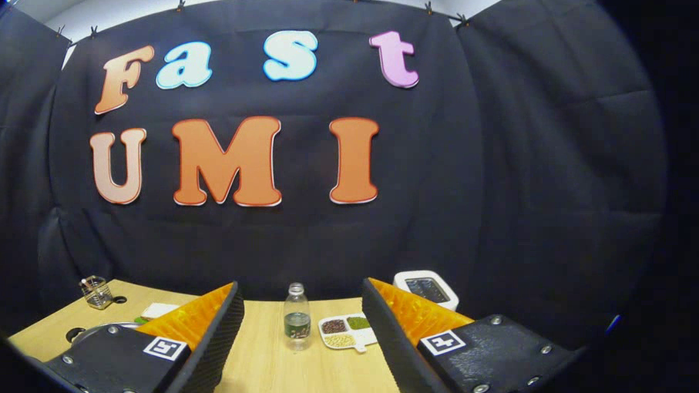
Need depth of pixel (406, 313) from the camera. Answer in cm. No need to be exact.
11 centimeters
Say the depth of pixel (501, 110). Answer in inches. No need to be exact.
31 inches
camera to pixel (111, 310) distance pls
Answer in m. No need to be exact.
0.39 meters
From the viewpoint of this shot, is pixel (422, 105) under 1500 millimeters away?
Yes
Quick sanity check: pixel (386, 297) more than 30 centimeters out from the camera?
No
